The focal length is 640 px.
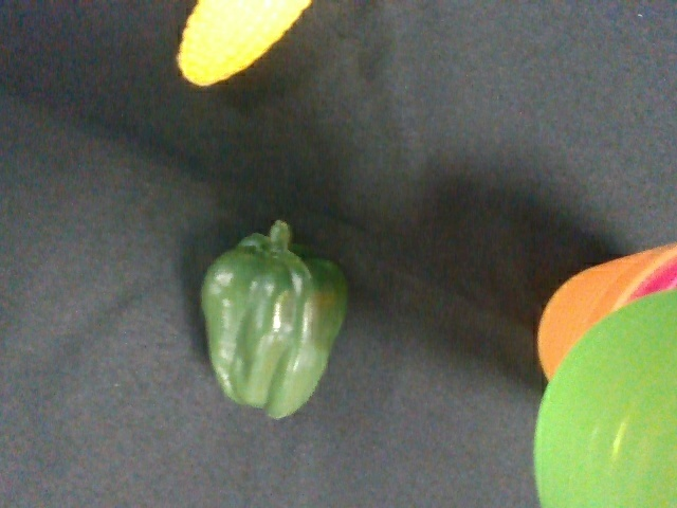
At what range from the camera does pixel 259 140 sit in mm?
244

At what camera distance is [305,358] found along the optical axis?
20.5 cm

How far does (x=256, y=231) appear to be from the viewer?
244 millimetres

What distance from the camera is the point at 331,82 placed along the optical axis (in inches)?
9.56

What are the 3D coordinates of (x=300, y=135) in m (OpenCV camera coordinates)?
(-0.015, -0.045, 0.243)

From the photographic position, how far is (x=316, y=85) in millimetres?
243

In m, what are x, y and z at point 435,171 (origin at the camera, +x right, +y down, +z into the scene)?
(0.036, -0.031, 0.242)

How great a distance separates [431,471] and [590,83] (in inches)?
6.16

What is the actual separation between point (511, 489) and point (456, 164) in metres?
0.123

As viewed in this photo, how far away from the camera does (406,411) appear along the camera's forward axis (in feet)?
0.797

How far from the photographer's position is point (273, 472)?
0.244m

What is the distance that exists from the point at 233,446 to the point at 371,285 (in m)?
0.080

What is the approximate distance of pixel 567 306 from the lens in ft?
0.700

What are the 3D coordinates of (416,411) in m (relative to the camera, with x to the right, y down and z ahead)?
(0.029, 0.059, 0.243)

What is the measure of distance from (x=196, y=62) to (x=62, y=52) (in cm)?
5.8

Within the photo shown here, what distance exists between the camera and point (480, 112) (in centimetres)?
24.2

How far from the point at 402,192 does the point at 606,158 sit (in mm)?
76

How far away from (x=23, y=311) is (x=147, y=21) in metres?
0.119
